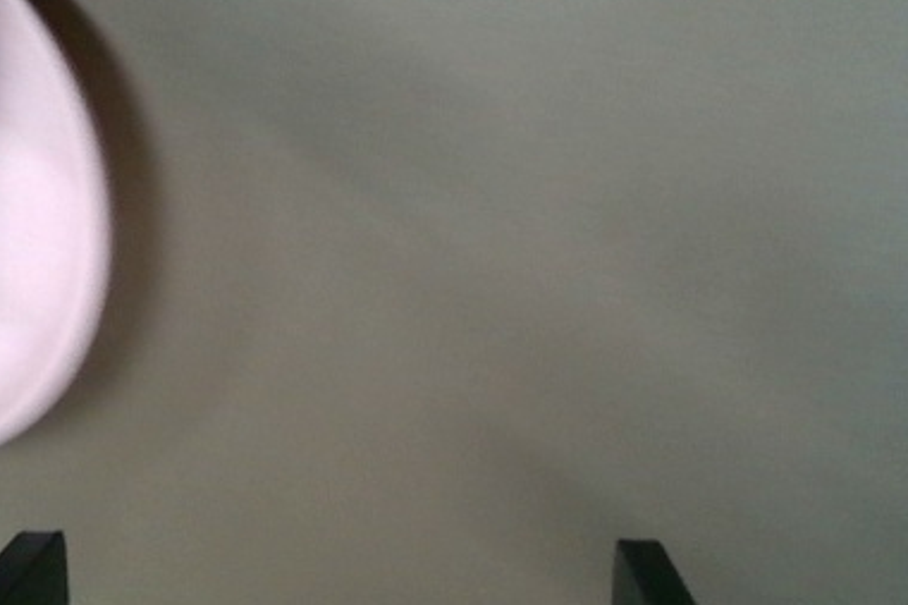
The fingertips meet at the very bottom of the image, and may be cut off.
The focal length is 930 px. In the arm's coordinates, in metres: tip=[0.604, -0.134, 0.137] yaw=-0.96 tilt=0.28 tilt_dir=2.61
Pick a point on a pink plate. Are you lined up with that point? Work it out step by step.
Pink plate: pixel (1, 273)
Spot straight below the gripper: (476, 351)
Offset right in the picture ≈ -0.165 m
Offset up in the picture ≈ 0.022 m
Picture right, in the arm's axes = (cos(yaw), sin(yaw)) = (cos(-0.96), sin(-0.96)) = (0.574, -0.819)
Picture up, in the arm's axes = (-sin(yaw), cos(yaw)) = (0.819, 0.574)
Move = offset right × picture right + offset up × picture up = -0.165 × (0.574, -0.819) + 0.022 × (0.819, 0.574) = (-0.077, 0.148) m
Goal = tip + move = (0.604, -0.134) + (-0.077, 0.148) = (0.527, 0.014) m
Length of the move = √((-0.077)² + 0.148²) = 0.167 m
Lined up (within 0.02 m)? 0.167 ≥ 0.02, so no
